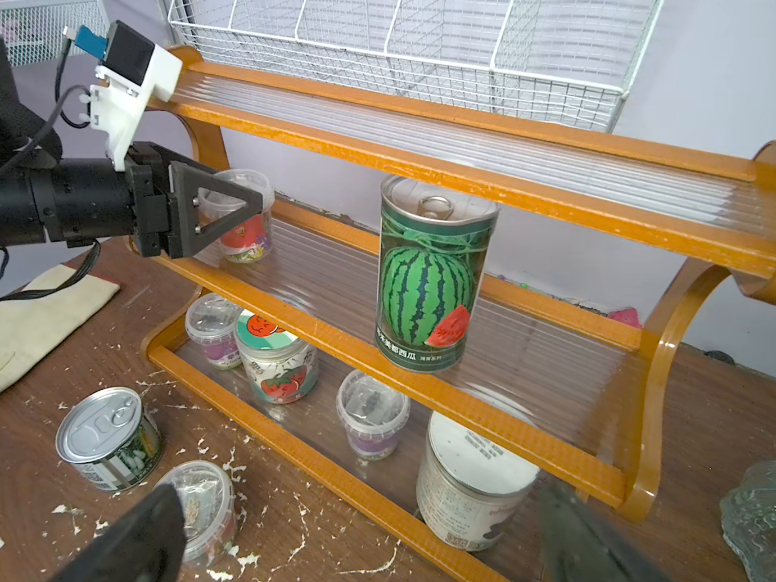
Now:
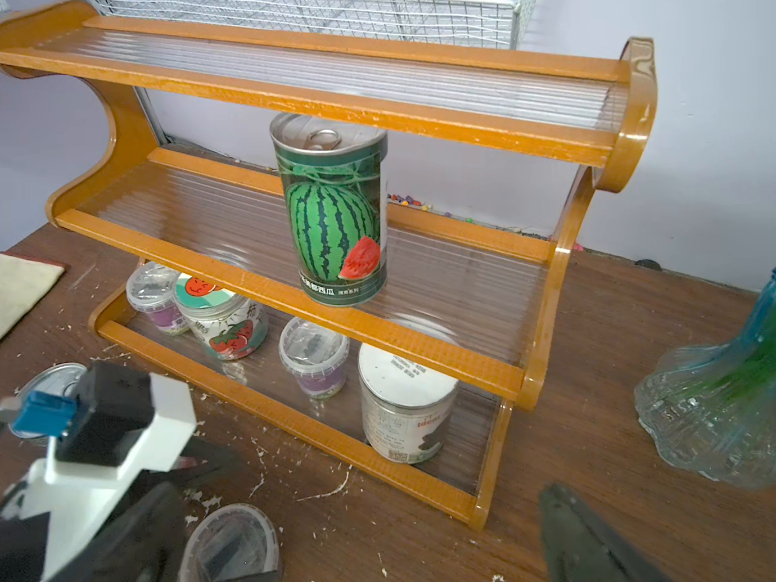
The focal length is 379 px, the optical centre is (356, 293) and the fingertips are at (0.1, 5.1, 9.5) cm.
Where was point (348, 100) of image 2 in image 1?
[470, 172]
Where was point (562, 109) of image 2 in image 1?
[702, 206]
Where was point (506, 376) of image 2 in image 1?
[606, 478]
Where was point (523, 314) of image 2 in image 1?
[616, 406]
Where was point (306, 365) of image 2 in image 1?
[365, 424]
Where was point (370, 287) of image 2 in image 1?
[451, 356]
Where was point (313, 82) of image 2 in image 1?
[424, 148]
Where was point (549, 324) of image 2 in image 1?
[657, 427]
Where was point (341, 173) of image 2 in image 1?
[454, 243]
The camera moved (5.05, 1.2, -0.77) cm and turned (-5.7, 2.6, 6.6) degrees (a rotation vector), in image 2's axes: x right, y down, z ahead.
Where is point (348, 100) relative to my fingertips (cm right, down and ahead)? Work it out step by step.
Match in image 1: (470, 172)
Lens distortion: small
Without the rotation = (470, 172) rotated by (5.7, -2.6, -6.6) degrees = (438, 119)
Parallax in x = 438 - 348 = 90 px
Pixels from centre = 438 - 356 = 82 px
Depth = (focal length × move right - pixels from centre × move ahead) / parallax = (379 × 5.05 - 82 × (-0.77)) / 90 = (1913.95 - (-63.14)) / 90 = 1977.09 / 90 = 22.0 cm
Right of the camera ≈ -0.5 cm
Down from the camera ≈ -10.4 cm
From the fingertips = (right, down, depth) - fingertips = (-0.5, -10.4, 22.0) - (0.1, 5.1, 9.5) = (-0.6, -15.5, 12.5) cm
If I closed now, would that point be between the fingertips? no
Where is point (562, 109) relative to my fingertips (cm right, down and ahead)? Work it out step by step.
Match in image 1: (702, 206)
Lens distortion: small
Without the rotation = (702, 206) rotated by (5.7, -2.6, -6.6) degrees = (668, 131)
Parallax in x = 668 - 562 = 106 px
Pixels from centre = 668 - 356 = 312 px
Depth = (focal length × move right - pixels from centre × move ahead) / parallax = (379 × 5.05 - 312 × (-0.77)) / 106 = (1913.95 - (-240.24)) / 106 = 2154.19 / 106 = 20.3 cm
Right of the camera ≈ 11.1 cm
Down from the camera ≈ -9.2 cm
From the fingertips = (right, down, depth) - fingertips = (11.1, -9.2, 20.3) - (0.1, 5.1, 9.5) = (11.0, -14.3, 10.8) cm
If I closed now, would that point be between the fingertips? no
